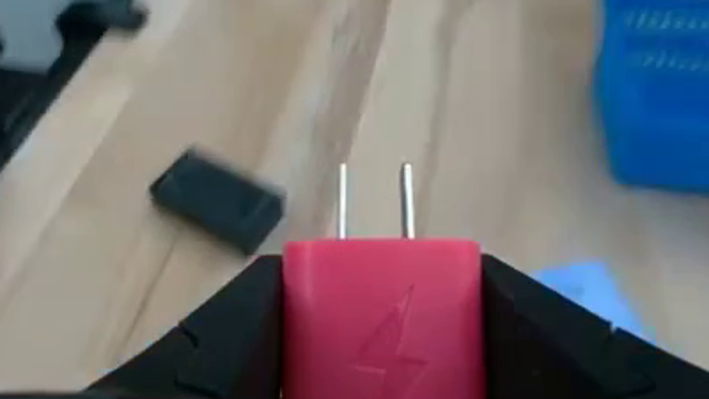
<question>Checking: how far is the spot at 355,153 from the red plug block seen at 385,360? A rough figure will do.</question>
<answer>240 millimetres.</answer>
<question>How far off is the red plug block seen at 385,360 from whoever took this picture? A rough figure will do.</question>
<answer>87 millimetres.</answer>
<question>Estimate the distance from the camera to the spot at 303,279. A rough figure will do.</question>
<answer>89 millimetres.</answer>
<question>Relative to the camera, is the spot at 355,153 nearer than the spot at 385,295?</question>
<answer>No.</answer>
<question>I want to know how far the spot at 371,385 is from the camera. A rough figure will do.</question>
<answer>86 millimetres.</answer>
